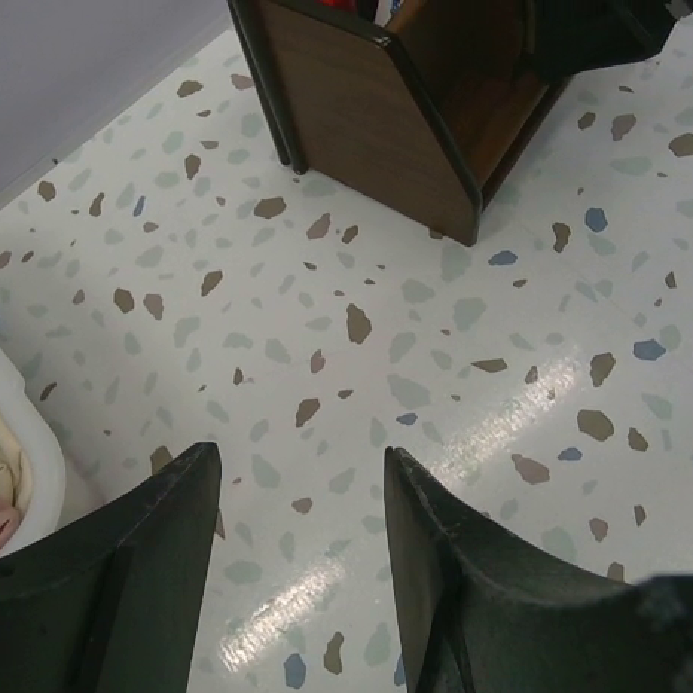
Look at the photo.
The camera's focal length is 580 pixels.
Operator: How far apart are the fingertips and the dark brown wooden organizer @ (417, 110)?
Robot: 7.1 in
